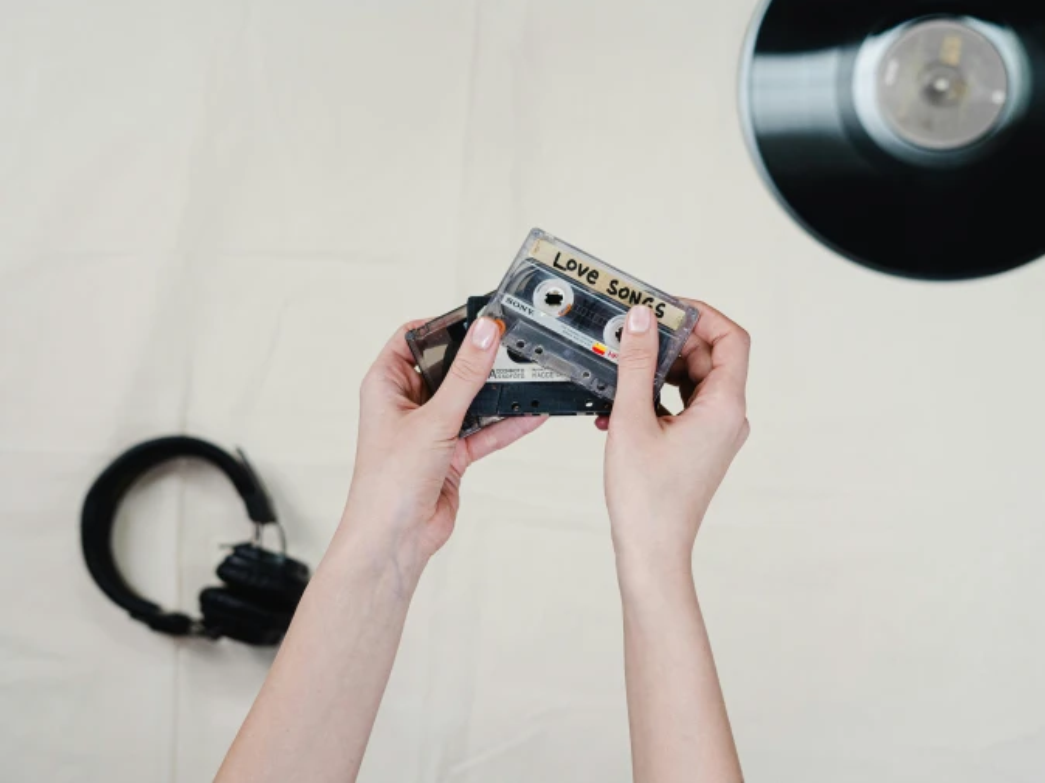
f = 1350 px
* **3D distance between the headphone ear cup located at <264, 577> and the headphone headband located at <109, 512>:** 14 centimetres
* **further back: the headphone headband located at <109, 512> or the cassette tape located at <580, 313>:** The headphone headband
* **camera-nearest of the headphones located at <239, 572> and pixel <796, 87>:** Pixel <796, 87>
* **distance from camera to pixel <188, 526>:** 100 centimetres
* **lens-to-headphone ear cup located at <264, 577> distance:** 93 centimetres
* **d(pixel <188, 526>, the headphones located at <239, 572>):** 10 centimetres
